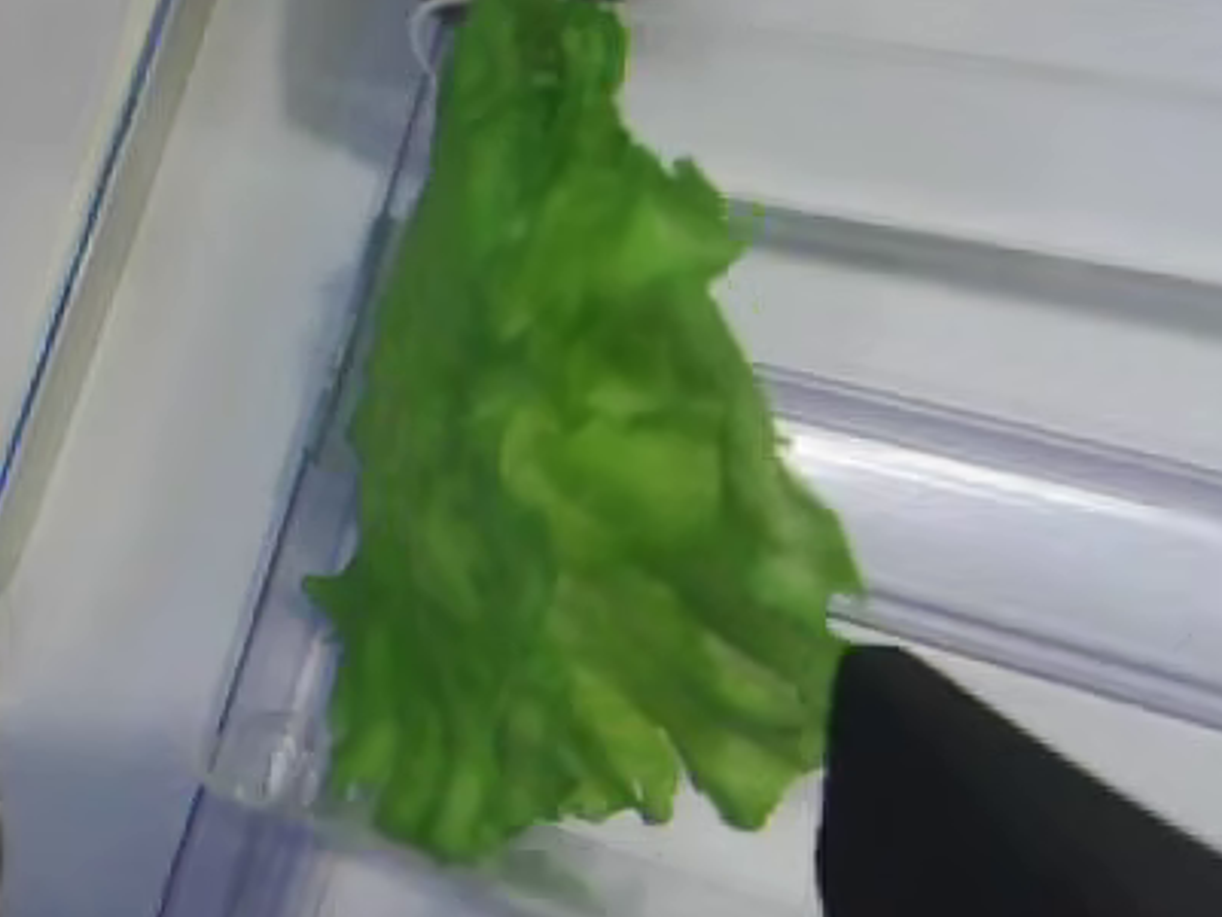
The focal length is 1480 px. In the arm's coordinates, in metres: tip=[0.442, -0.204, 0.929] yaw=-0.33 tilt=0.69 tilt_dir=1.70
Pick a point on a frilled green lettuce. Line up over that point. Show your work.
Frilled green lettuce: pixel (565, 428)
Going straight down, the gripper lands at: (568, 807)
Offset right in the picture ≈ 0.003 m
Offset up in the picture ≈ 0.041 m
Picture right, in the arm's axes = (cos(yaw), sin(yaw)) = (cos(-0.33), sin(-0.33)) = (0.946, -0.324)
Picture up, in the arm's axes = (-sin(yaw), cos(yaw)) = (0.324, 0.946)
Move = offset right * picture right + offset up * picture up = 0.003 * (0.946, -0.324) + 0.041 * (0.324, 0.946) = (0.016, 0.038) m
Target = tip + move = (0.442, -0.204) + (0.016, 0.038) = (0.458, -0.166) m
Length of the move = sqrt(0.016^2 + 0.038^2) = 0.041 m
Lined up already (within 0.02 m)? 0.041 >= 0.02, so no
